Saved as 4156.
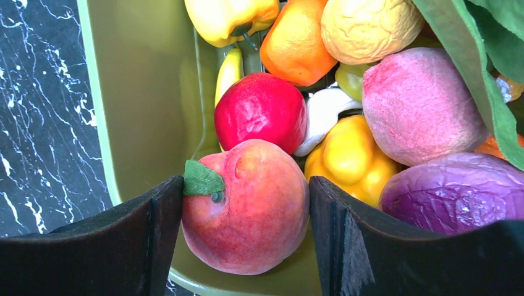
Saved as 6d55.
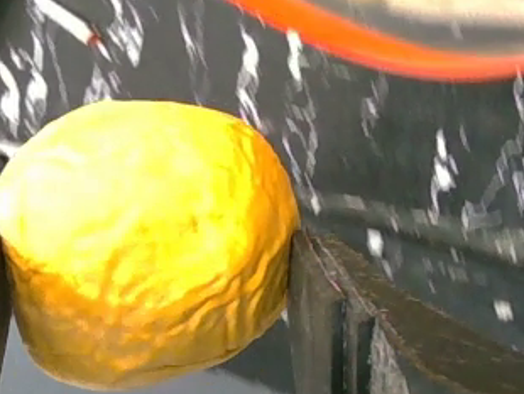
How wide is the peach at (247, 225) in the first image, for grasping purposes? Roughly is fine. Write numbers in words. six centimetres
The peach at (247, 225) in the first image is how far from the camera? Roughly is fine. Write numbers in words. twelve centimetres
